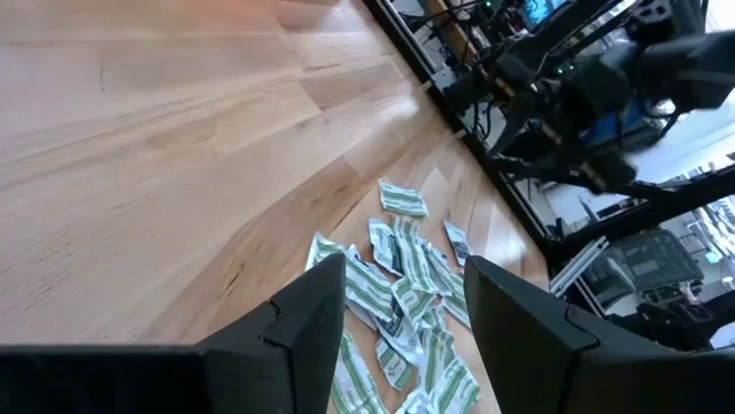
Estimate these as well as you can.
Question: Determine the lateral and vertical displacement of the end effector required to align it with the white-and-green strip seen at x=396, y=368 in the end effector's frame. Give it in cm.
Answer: 0.8 centimeters right / 13.9 centimeters down

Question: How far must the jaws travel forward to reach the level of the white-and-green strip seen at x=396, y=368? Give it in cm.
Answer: around 11.2 centimeters

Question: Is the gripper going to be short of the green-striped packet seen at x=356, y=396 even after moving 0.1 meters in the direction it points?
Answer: no

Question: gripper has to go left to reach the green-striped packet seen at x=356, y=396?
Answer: yes

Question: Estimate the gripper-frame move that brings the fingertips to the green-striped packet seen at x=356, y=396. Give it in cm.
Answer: 1.9 centimeters left / 12.8 centimeters down / 7.7 centimeters forward

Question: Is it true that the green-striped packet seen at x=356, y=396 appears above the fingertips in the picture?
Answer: no

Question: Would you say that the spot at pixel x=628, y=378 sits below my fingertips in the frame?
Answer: yes

